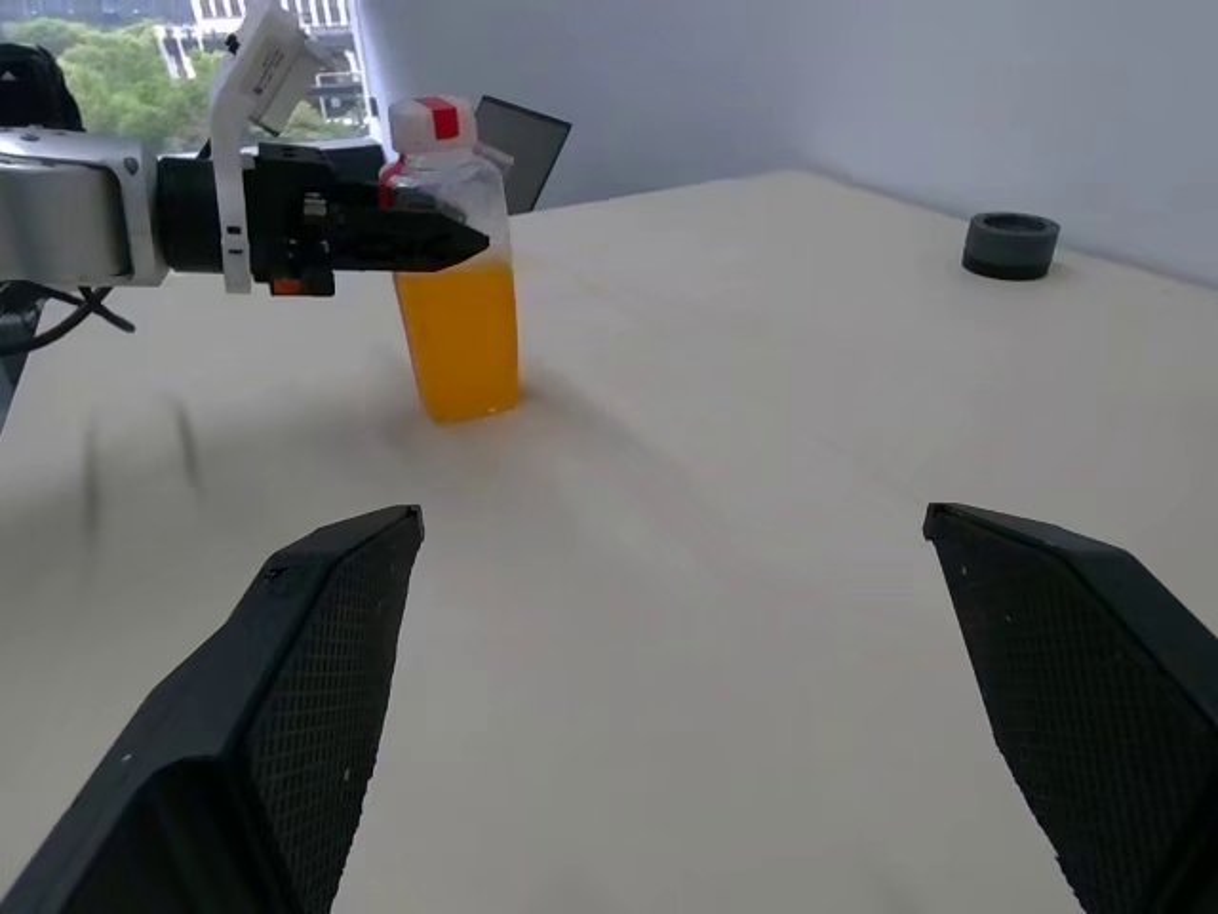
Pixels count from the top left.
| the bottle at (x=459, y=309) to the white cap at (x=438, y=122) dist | 9 centimeters. |
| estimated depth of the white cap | 34 centimeters. |
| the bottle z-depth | 38 centimeters. |
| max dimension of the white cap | 4 centimeters. |
